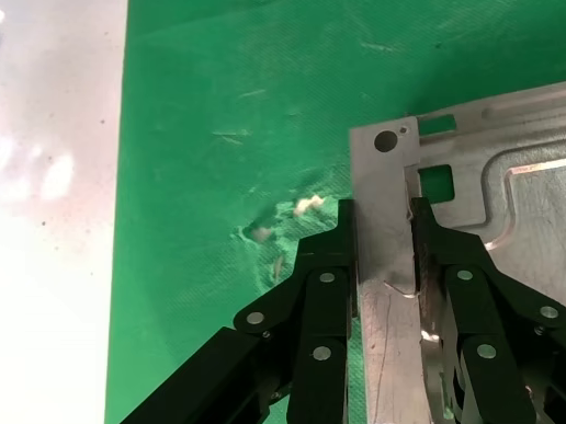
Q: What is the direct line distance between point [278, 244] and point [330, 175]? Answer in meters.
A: 0.041 m.
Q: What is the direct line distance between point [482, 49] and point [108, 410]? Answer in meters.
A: 0.254 m.
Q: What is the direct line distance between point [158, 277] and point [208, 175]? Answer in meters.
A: 0.059 m.
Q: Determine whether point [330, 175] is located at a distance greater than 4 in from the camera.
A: Yes.
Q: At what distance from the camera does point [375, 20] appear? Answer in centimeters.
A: 22.6 cm.
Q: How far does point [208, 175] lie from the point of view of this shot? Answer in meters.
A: 0.255 m.
